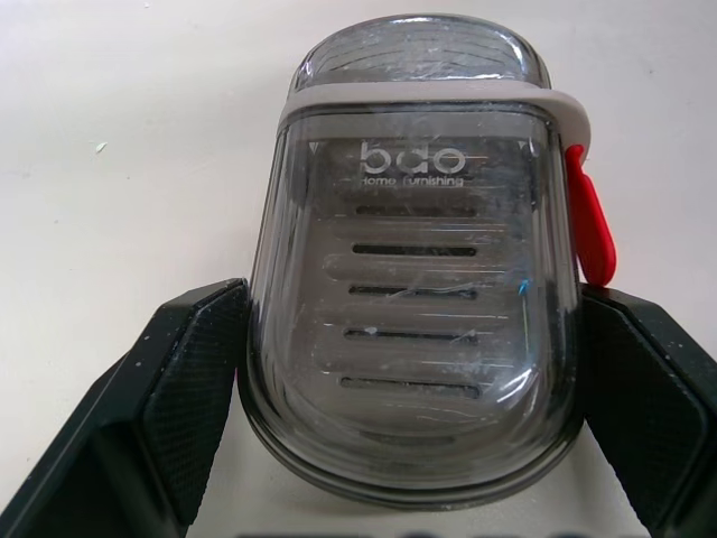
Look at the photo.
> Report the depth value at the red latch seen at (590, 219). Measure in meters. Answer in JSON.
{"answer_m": 0.094}
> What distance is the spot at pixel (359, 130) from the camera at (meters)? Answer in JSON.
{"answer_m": 0.096}
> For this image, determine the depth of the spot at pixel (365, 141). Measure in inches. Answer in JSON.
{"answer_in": 3.7}
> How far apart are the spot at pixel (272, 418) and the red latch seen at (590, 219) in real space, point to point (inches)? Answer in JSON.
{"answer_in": 3.0}
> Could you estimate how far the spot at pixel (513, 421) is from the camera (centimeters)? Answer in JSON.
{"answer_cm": 7.6}
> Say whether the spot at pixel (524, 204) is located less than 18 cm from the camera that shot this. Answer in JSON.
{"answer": true}
